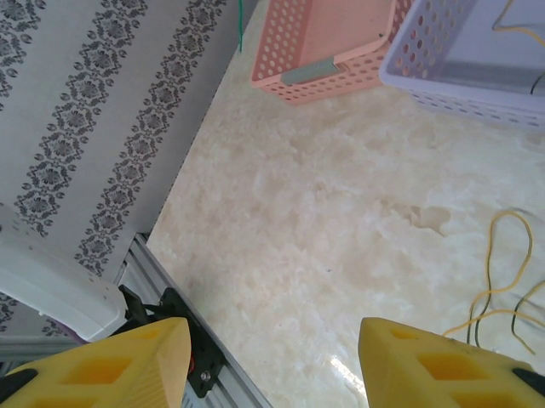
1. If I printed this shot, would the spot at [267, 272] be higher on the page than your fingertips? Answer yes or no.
yes
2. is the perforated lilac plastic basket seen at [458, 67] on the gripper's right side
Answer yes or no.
yes
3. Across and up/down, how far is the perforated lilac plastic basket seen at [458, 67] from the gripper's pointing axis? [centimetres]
right: 19.8 cm / up: 5.3 cm
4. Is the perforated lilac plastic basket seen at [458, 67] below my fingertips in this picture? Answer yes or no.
no
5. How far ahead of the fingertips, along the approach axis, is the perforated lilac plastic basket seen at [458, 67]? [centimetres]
31.3 cm
